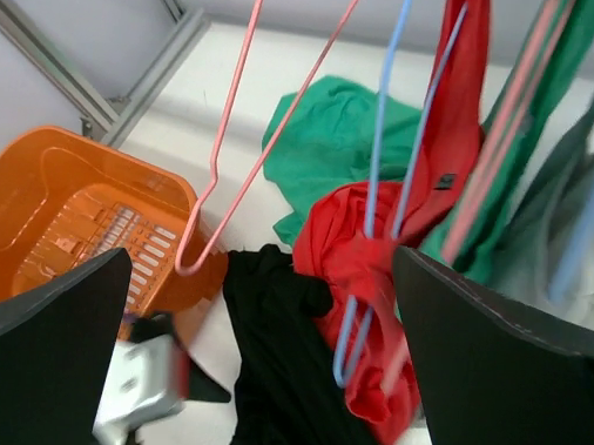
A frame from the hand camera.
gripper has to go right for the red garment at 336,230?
yes
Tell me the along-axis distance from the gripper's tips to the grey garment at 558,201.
14.1 cm
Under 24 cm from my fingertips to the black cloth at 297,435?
no
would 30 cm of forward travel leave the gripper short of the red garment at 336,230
no
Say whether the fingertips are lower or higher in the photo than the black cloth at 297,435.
higher
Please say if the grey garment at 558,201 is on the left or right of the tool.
right
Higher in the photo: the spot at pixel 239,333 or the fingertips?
the fingertips
